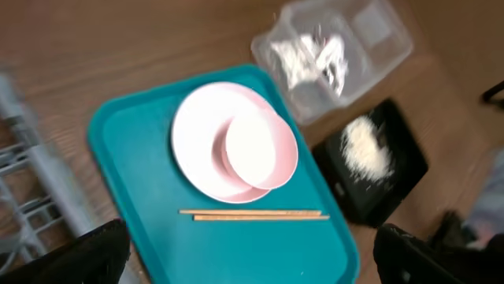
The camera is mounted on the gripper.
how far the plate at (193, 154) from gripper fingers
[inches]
10.9
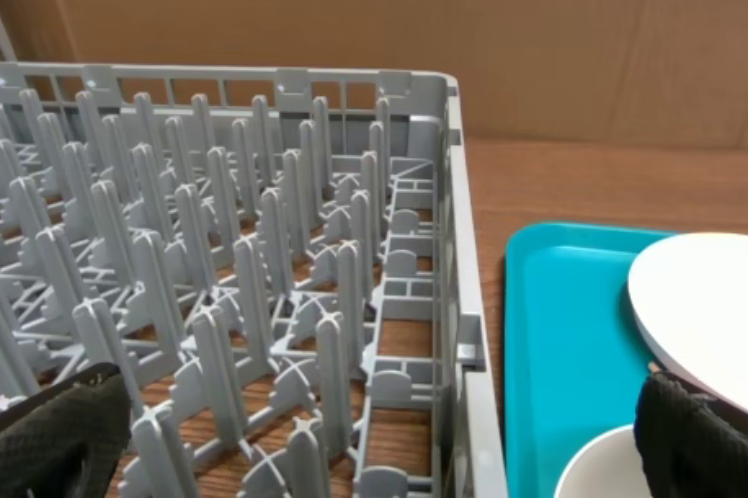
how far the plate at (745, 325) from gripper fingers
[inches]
13.3
